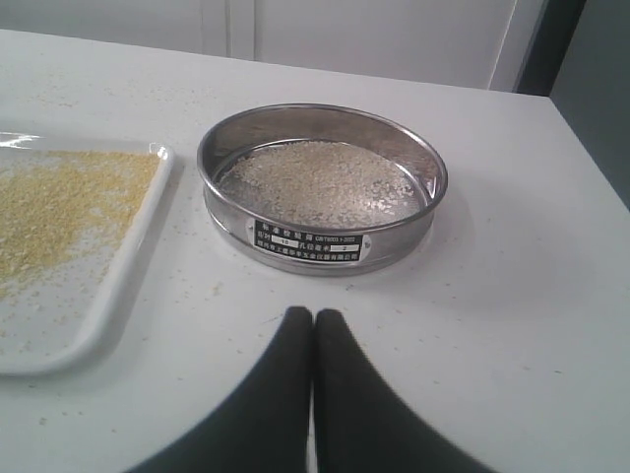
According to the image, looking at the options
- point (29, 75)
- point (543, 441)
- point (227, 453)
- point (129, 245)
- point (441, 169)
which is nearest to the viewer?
point (227, 453)

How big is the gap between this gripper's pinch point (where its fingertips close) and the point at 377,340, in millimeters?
200

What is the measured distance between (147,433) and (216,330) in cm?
7.1

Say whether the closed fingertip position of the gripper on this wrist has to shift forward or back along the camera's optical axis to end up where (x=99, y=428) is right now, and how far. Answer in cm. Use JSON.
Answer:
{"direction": "forward", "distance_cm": 13.2}

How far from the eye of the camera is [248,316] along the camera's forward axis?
1.034 ft

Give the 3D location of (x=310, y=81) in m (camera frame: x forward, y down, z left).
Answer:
(0.648, -0.180, 0.005)

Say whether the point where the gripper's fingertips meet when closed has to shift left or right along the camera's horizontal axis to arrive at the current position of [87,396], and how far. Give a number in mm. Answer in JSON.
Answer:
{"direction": "left", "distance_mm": 122}

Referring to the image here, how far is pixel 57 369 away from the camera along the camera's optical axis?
10.82 inches

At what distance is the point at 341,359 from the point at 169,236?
307 mm

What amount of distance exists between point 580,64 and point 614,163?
0.229 metres

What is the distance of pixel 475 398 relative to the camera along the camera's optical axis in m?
0.283

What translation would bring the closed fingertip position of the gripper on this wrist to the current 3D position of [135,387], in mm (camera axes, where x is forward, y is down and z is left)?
(151, 63, 99)

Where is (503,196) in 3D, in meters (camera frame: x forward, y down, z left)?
(0.457, -0.019, -0.178)

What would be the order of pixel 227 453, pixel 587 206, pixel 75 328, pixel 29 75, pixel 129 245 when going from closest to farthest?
pixel 227 453 → pixel 75 328 → pixel 129 245 → pixel 587 206 → pixel 29 75

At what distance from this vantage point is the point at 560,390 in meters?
0.292

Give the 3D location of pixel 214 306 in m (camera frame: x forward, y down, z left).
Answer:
(0.320, 0.060, 0.066)

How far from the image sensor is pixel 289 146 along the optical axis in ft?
1.604

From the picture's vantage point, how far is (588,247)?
40.7 cm

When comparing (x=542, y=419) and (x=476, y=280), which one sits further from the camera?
(x=476, y=280)

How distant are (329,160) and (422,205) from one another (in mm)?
106

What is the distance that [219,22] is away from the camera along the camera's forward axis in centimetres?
82.9

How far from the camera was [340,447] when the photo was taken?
0.062 m

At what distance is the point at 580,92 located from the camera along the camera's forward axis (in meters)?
0.644

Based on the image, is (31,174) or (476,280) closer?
(476,280)

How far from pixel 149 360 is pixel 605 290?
326mm

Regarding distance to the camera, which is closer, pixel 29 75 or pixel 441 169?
pixel 441 169

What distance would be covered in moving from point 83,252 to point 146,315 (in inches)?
3.05
